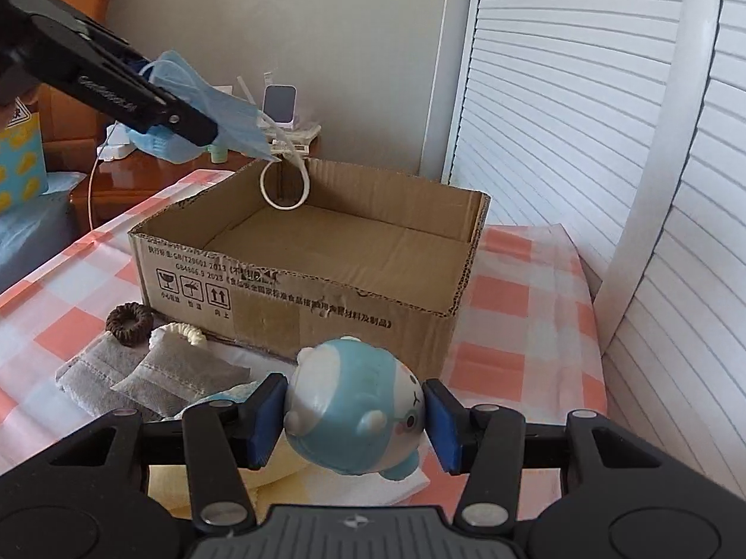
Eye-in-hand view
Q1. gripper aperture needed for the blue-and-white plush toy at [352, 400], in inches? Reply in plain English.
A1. The breadth of the blue-and-white plush toy at [352, 400] is about 1.5 in.

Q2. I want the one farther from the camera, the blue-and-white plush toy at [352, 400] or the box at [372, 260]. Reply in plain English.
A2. Of the blue-and-white plush toy at [352, 400] and the box at [372, 260], the one with the larger depth is the box.

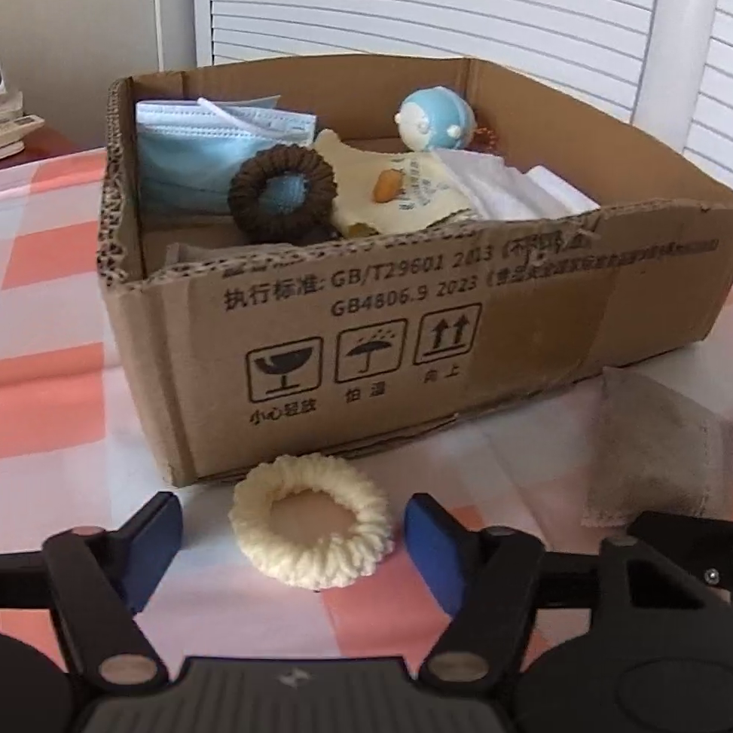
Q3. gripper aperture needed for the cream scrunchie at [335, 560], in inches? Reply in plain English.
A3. The breadth of the cream scrunchie at [335, 560] is about 1.7 in.

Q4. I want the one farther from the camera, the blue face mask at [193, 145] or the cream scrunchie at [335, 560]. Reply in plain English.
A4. Of the blue face mask at [193, 145] and the cream scrunchie at [335, 560], the one with the larger depth is the blue face mask.

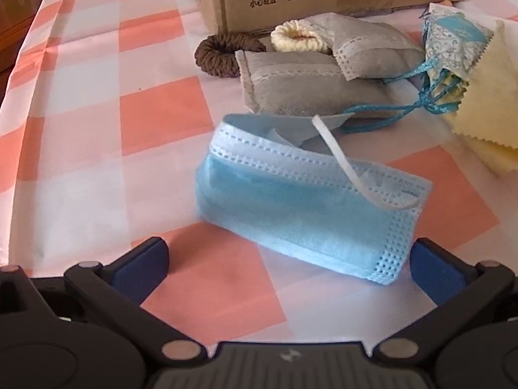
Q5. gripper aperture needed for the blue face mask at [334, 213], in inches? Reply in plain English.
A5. The breadth of the blue face mask at [334, 213] is about 3.2 in.

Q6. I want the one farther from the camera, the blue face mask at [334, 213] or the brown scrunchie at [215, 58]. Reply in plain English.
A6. Of the blue face mask at [334, 213] and the brown scrunchie at [215, 58], the one with the larger depth is the brown scrunchie.

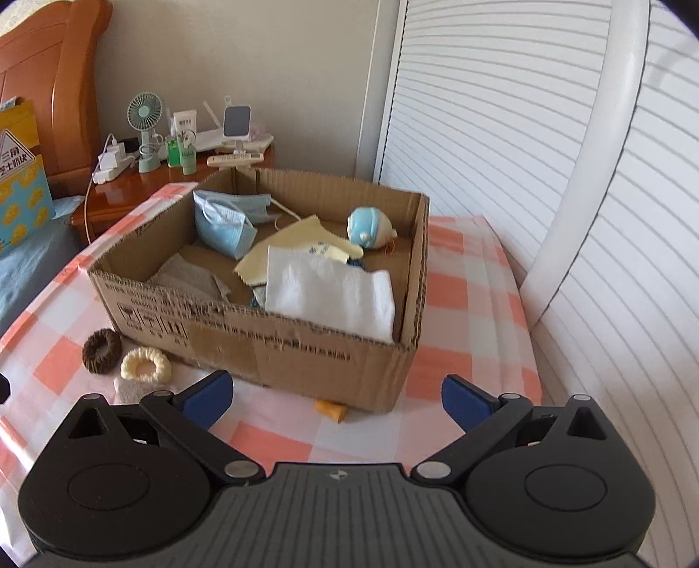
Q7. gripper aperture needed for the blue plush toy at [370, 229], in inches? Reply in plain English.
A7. The breadth of the blue plush toy at [370, 229] is about 1.9 in.

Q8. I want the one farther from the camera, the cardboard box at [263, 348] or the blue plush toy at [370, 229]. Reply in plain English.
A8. Of the cardboard box at [263, 348] and the blue plush toy at [370, 229], the one with the larger depth is the blue plush toy.

